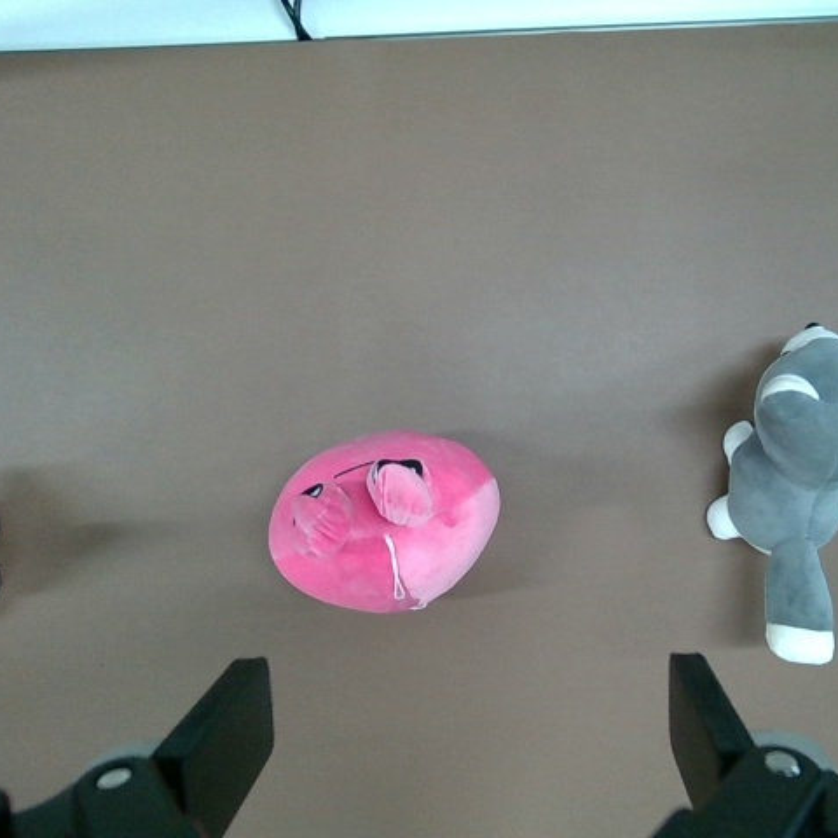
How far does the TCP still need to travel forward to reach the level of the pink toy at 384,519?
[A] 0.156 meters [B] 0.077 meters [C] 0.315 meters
C

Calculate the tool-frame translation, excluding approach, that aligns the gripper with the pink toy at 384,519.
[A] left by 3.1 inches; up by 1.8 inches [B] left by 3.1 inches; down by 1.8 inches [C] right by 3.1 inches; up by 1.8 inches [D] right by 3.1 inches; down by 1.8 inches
B

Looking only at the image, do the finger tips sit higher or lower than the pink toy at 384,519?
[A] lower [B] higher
A

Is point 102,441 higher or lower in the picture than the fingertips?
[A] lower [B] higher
B

